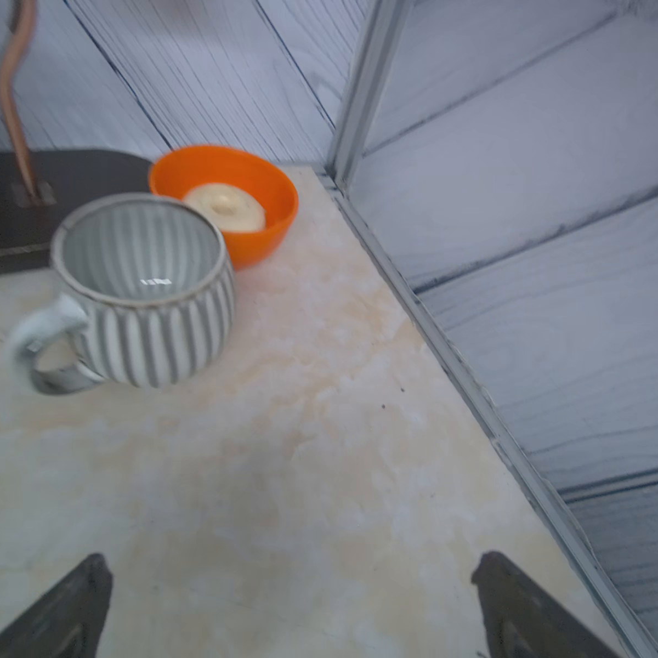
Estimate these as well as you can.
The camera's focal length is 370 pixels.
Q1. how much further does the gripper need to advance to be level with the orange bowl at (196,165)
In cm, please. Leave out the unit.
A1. 29.1

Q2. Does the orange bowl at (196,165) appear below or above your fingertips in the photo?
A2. above

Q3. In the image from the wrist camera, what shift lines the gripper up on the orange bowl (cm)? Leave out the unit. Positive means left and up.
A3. [9.2, 7.7]

